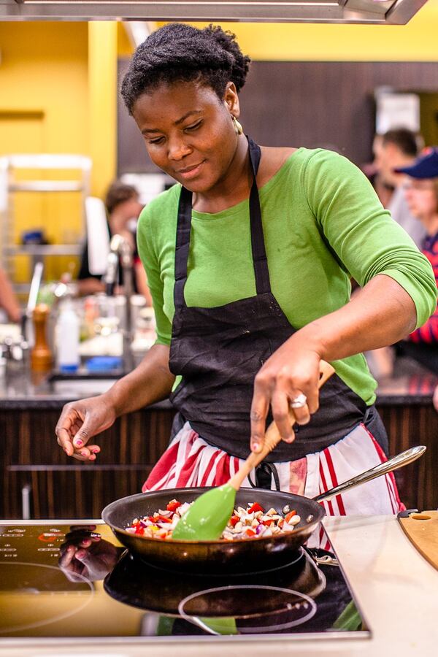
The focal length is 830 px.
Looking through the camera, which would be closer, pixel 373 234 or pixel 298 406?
pixel 298 406

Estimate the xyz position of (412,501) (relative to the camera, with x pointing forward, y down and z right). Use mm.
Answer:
(2598, 543, 610)

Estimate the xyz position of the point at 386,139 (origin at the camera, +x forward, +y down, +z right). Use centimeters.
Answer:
(521, -119, 106)

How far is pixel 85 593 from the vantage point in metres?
1.02

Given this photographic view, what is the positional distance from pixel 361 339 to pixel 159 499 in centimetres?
40

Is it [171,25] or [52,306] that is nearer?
[171,25]

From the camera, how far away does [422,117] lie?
6809mm

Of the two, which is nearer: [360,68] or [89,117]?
[360,68]

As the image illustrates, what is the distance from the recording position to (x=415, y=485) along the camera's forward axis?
2.59 m

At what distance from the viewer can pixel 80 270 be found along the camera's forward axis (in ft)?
19.4

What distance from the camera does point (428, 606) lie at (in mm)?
1003

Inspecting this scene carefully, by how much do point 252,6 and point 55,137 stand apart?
742cm

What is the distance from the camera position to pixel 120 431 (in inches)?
103

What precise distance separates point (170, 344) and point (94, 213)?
2561mm

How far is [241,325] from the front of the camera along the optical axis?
1553 millimetres

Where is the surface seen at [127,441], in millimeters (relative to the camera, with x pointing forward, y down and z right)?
(2625, 359, -291)

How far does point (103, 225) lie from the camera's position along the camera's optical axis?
4.14 m

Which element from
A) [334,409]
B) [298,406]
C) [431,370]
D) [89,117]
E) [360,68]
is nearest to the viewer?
[298,406]

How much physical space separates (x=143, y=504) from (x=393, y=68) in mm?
6343

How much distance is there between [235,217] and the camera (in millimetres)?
1557

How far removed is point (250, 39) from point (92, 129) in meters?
1.67

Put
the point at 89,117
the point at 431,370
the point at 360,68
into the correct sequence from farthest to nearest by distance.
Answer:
the point at 89,117 → the point at 360,68 → the point at 431,370

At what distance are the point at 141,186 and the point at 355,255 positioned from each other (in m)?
5.68
